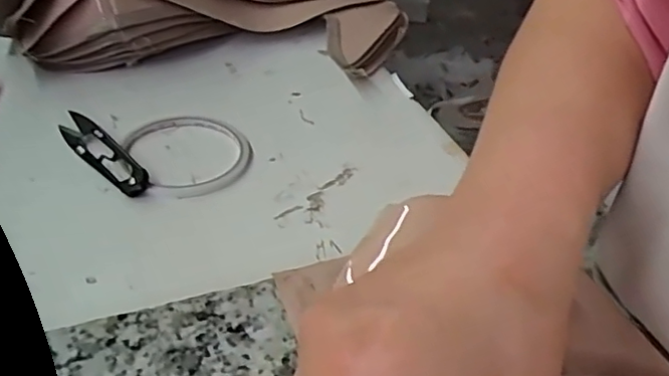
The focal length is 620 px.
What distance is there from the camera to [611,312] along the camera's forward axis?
0.892 ft

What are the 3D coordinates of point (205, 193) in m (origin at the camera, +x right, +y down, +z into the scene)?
(-0.079, 0.003, 0.380)

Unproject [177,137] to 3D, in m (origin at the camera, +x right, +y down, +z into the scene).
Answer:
(-0.108, -0.035, 0.426)

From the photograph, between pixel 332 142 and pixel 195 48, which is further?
pixel 195 48

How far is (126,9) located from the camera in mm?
462

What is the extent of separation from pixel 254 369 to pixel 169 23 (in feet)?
1.049

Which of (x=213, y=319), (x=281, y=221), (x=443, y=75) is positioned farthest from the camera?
(x=443, y=75)

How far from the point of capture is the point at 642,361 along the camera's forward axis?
263mm

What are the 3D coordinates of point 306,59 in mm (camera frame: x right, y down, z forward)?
(-24, -110, 529)

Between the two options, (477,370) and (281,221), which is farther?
(281,221)

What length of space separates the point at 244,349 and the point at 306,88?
0.878 feet

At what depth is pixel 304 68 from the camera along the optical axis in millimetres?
516

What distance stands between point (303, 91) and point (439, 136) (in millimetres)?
113

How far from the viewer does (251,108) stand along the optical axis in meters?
0.462

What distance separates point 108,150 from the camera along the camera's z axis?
0.391 m

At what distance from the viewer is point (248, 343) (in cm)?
26.4

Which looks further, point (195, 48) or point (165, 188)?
point (195, 48)

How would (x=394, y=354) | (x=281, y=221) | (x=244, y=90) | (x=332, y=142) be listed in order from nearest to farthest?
(x=394, y=354) < (x=281, y=221) < (x=332, y=142) < (x=244, y=90)

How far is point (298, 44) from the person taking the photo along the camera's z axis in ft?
1.783

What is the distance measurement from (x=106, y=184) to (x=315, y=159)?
134mm

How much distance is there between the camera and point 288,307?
28.0cm

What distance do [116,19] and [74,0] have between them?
3.1cm

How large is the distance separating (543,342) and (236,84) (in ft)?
1.193
